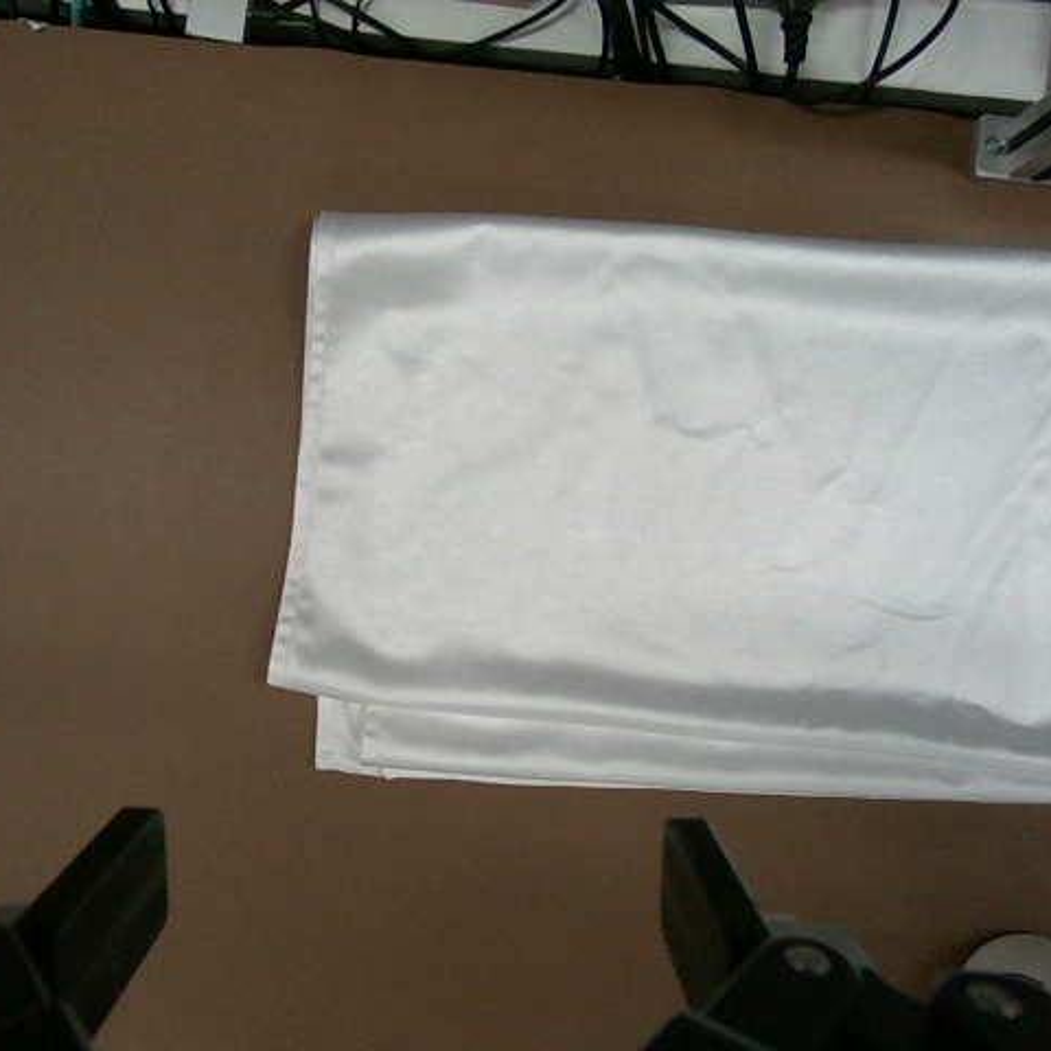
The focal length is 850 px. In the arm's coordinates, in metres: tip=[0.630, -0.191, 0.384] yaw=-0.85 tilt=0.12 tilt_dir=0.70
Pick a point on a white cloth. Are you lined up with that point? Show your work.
White cloth: pixel (673, 509)
Spot straight below the gripper: (453, 651)
Offset right in the picture ≈ 0.143 m
Offset up in the picture ≈ 0.089 m
Picture right, in the arm's axes = (cos(yaw), sin(yaw)) = (cos(-0.85), sin(-0.85)) = (0.660, -0.751)
Picture up, in the arm's axes = (-sin(yaw), cos(yaw)) = (0.751, 0.660)
Move = offset right * picture right + offset up * picture up = 0.143 * (0.660, -0.751) + 0.089 * (0.751, 0.660) = (0.161, -0.049) m
New position = tip + move = (0.630, -0.191) + (0.161, -0.049) = (0.791, -0.240) m
Distance to move = sqrt(0.161^2 + (-0.049)^2) = 0.168 m
Lined up (within 0.02 m)? 0.168 >= 0.02, so no
